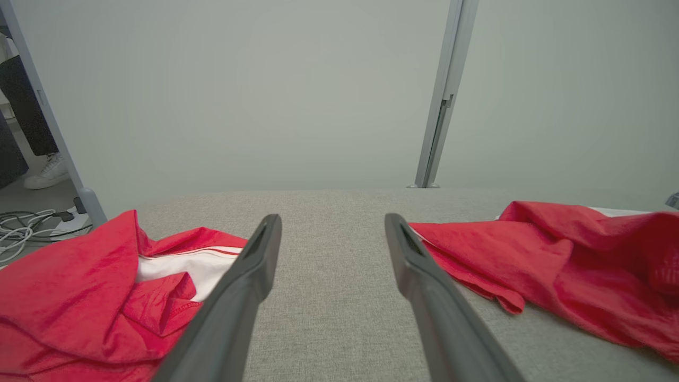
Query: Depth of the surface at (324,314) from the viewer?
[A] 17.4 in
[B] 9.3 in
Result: [B]
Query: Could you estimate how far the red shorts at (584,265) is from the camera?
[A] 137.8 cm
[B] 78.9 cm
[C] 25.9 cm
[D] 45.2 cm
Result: [C]
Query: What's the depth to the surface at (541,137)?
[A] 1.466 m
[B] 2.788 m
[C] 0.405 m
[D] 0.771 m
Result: [D]
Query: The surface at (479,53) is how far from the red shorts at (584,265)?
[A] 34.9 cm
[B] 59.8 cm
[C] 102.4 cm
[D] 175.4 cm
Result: [B]
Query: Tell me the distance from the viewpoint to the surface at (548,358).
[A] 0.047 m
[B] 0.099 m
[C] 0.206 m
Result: [C]
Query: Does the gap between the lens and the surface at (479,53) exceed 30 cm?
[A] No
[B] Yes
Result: [B]
